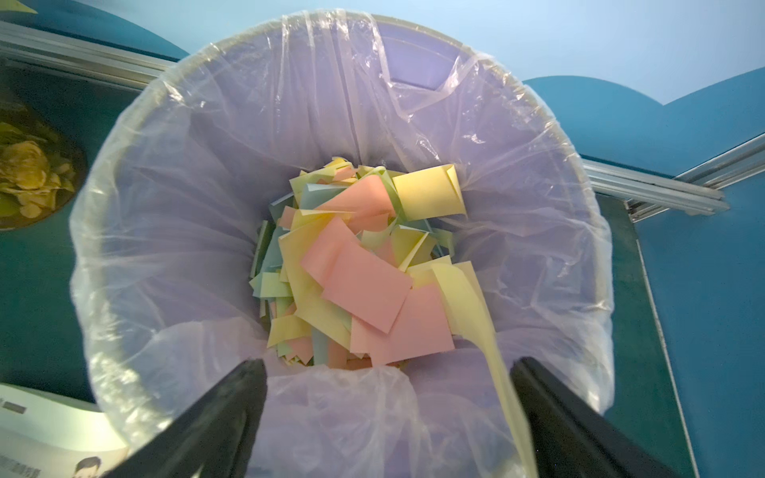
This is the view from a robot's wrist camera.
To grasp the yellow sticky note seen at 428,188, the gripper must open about six centimetres.
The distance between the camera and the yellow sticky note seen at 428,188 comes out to twenty-six centimetres.
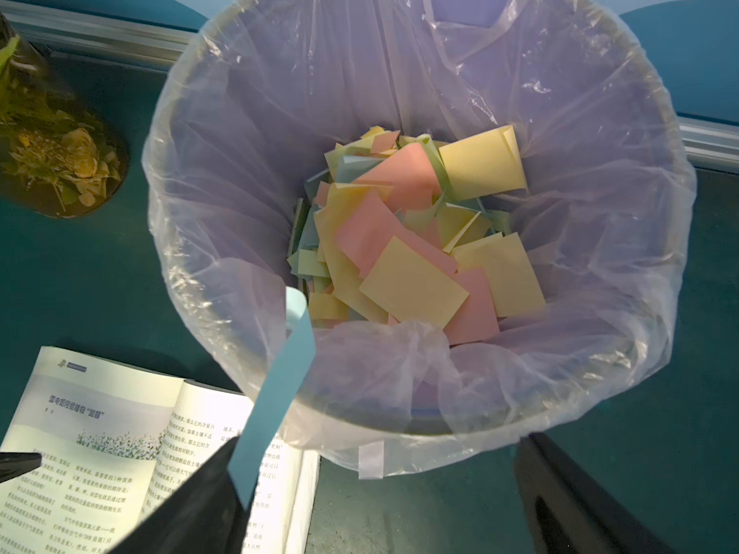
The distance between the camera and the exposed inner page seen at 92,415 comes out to thirty-six centimetres.
